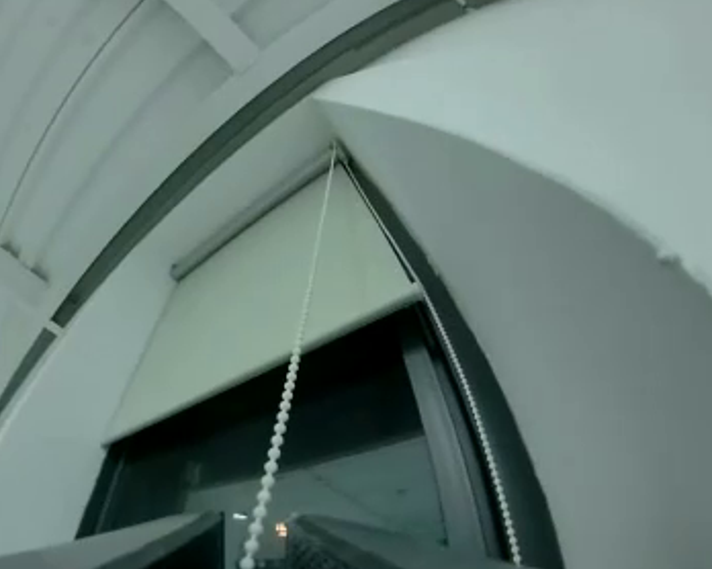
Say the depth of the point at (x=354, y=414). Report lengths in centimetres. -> 39.6 cm.
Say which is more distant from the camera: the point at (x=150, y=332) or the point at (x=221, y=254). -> The point at (x=221, y=254) is further.
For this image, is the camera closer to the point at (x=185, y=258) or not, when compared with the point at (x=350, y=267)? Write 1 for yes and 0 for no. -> 0
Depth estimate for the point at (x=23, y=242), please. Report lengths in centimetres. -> The camera is 106.8 cm from the point at (x=23, y=242).
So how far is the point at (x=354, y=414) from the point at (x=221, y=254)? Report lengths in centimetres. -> The distance is about 77.7 cm.
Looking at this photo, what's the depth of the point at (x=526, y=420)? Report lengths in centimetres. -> The camera is 22.7 cm from the point at (x=526, y=420).
